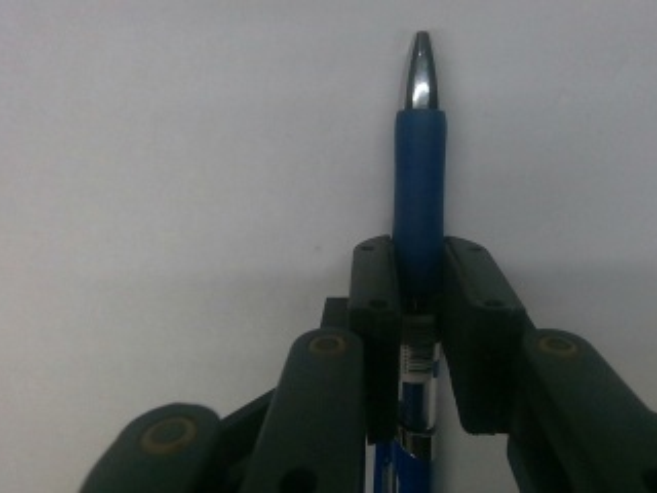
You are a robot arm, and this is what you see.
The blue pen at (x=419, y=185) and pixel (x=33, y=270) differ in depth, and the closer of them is the blue pen at (x=419, y=185).
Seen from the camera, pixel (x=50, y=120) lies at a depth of 11 centimeters.
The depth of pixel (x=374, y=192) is 11 centimeters.
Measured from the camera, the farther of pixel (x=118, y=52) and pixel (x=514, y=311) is pixel (x=118, y=52).
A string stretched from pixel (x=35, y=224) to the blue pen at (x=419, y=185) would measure 9 centimeters.
